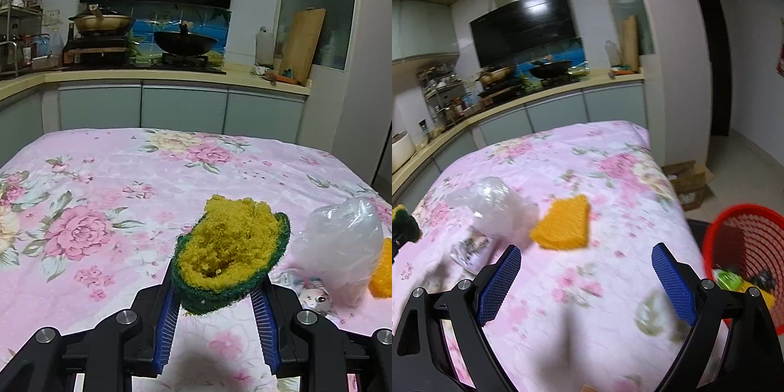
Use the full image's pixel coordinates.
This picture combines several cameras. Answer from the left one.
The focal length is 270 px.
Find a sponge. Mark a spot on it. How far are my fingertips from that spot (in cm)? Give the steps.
Where the fingertips would meet: pixel (212, 272), depth ≈ 13.1 cm
Sponge: pixel (231, 248), depth ≈ 8.6 cm
Ahead = object depth − fingertip depth = 8.6 − 13.1 = -4.5 cm
Right of the fingertips ≈ 0.6 cm
Down from the fingertips ≈ -2.0 cm
Total distance = √(ahead² + right² + down²) = √((-4.5)² + 0.6² + (-2.0)²) = 5.0 cm
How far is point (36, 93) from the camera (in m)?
0.833
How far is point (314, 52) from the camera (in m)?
1.031
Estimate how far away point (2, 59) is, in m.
0.825
